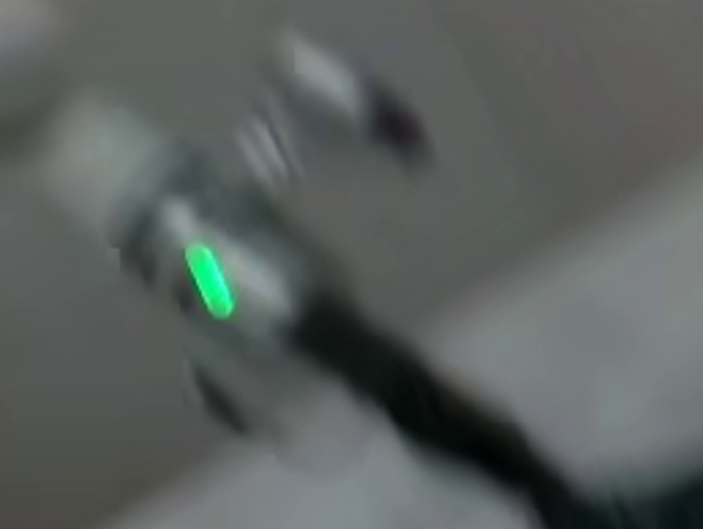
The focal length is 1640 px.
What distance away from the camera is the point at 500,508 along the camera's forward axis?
2.704 feet

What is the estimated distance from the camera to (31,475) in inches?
67.96

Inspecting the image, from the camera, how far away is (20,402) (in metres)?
1.699

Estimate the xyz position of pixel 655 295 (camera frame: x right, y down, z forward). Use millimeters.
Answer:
(179, 19, 961)

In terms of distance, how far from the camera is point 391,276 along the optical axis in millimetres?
1804

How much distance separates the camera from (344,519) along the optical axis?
35.65 inches

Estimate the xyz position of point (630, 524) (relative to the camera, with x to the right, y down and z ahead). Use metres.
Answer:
(0.129, 0.120, 0.758)

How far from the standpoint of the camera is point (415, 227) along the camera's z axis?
180.0cm

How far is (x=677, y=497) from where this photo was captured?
759 mm

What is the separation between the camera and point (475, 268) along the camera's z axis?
5.962 feet

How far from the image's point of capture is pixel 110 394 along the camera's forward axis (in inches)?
67.76
